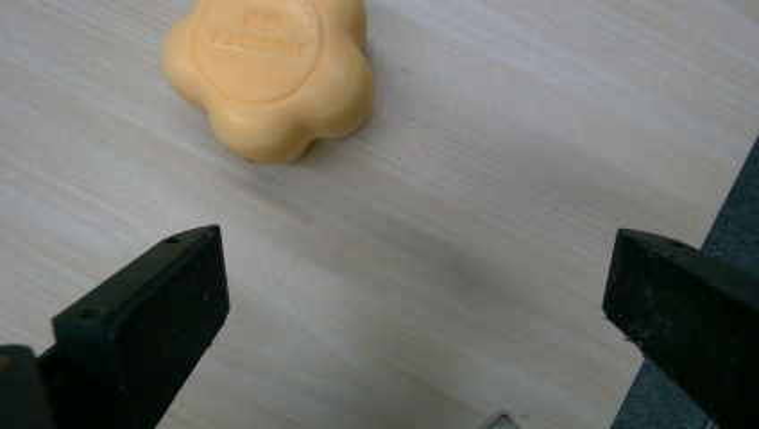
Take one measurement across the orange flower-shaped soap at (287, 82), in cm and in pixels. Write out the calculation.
True span: about 6.0 cm
Endpoints: (170, 82), (373, 82)
Span in pixels = 373 - 170 = 203 px
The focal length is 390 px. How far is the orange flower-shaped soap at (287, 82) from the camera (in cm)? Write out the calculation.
Distance = focal length * true span / span in pixels = 390 * 6.0 / 203 = 11.5 cm
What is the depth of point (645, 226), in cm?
13.7
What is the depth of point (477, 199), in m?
0.140
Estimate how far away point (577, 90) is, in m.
0.138
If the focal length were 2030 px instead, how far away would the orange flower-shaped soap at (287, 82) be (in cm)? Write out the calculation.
Distance = focal length * true span / span in pixels = 2030 * 6.0 / 203 = 60.0 cm
